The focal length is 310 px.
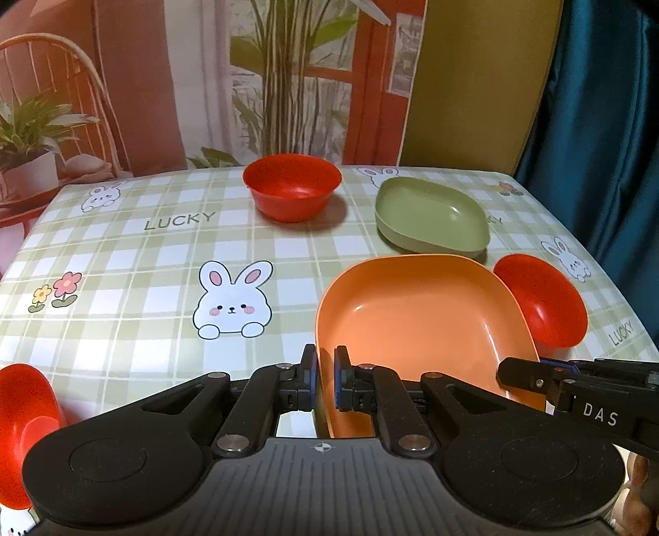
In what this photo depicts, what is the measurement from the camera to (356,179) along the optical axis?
443 mm

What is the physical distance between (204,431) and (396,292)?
163 mm

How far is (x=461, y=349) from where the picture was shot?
0.607ft

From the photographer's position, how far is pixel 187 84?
0.358 metres

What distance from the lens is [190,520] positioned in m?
0.034

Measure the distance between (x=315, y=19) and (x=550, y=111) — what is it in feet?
1.586

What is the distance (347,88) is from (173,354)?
0.431 metres

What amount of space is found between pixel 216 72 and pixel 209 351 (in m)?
0.382

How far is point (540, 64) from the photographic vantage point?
1.222ft

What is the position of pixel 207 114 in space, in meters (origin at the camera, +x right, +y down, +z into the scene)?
(-0.179, -0.247, 0.408)

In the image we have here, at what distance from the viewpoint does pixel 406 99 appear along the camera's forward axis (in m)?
0.437

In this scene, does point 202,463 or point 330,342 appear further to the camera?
point 330,342

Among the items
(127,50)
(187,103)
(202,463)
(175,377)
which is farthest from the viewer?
(187,103)

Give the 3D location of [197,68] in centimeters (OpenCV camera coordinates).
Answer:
(-17.9, -29.3, 34.3)

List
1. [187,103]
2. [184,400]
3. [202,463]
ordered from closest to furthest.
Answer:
[202,463], [184,400], [187,103]

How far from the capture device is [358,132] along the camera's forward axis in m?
0.478

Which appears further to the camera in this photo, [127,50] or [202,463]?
[127,50]

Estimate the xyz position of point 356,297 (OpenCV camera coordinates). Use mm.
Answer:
(22, 16, 198)

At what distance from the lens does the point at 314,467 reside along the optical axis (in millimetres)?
52

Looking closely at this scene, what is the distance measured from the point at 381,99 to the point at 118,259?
440 millimetres

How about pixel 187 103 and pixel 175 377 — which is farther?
pixel 187 103

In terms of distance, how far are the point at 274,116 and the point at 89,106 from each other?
312 millimetres

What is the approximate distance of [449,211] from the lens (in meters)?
0.383
